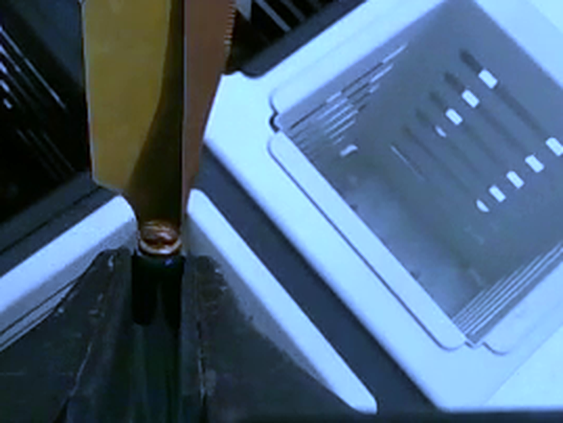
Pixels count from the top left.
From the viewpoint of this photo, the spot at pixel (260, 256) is 19.8 centimetres away.
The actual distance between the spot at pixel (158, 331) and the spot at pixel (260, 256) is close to 6.7 centimetres.
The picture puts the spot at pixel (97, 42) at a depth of 12.9 centimetres.
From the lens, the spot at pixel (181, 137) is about 13.8 centimetres away.
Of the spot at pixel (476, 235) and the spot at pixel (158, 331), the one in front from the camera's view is the spot at pixel (158, 331).
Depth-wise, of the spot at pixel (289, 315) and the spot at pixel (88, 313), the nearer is the spot at pixel (88, 313).
